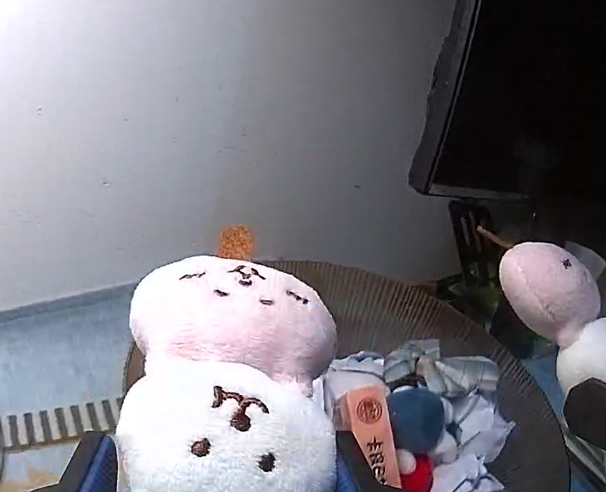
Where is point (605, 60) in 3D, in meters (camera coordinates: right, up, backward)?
(0.252, 0.156, -0.346)

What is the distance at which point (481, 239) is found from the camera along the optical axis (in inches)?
19.76

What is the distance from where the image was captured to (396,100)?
16.70 inches

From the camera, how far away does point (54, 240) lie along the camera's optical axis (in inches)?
12.58

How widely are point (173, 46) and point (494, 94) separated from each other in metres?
0.210

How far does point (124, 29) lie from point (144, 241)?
0.510ft

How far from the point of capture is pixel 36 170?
0.290 meters

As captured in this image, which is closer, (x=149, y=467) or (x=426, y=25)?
(x=149, y=467)

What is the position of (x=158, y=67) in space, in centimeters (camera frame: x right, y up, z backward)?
(-8.8, 11.7, -30.5)

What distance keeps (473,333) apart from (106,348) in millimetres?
273

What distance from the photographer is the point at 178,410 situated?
96mm

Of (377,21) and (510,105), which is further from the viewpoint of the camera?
(377,21)

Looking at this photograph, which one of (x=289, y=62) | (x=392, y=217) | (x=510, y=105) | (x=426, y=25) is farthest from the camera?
(x=392, y=217)

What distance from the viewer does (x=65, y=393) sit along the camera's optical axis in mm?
300

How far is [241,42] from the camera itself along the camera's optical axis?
32.7cm

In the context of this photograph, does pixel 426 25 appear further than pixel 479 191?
Yes

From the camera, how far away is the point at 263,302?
0.403 ft

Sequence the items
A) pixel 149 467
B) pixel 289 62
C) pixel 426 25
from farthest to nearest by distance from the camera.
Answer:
pixel 426 25 > pixel 289 62 > pixel 149 467

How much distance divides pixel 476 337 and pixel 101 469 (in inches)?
12.67

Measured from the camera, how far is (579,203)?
42.8 cm

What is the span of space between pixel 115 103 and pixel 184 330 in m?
0.235

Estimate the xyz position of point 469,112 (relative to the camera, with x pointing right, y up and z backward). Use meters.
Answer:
(0.110, 0.088, -0.314)

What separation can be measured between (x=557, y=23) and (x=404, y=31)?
130 mm
